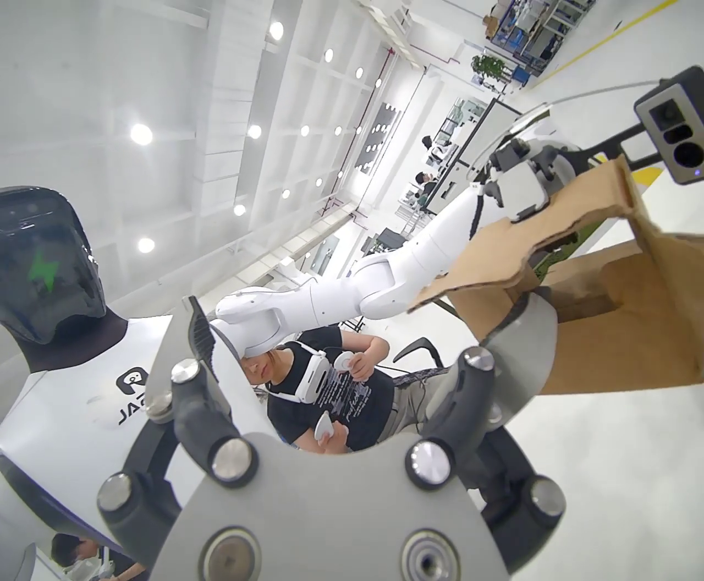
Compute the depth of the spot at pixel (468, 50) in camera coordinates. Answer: Around 4.873 m.
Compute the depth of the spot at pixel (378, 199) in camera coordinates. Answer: Around 6.892 m.
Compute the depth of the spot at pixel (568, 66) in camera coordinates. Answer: Around 2.986 m.
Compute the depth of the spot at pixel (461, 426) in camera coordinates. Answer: Around 0.064 m.
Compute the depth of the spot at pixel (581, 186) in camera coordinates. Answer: Around 0.120 m.
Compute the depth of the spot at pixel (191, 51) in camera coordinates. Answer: Around 3.242 m.
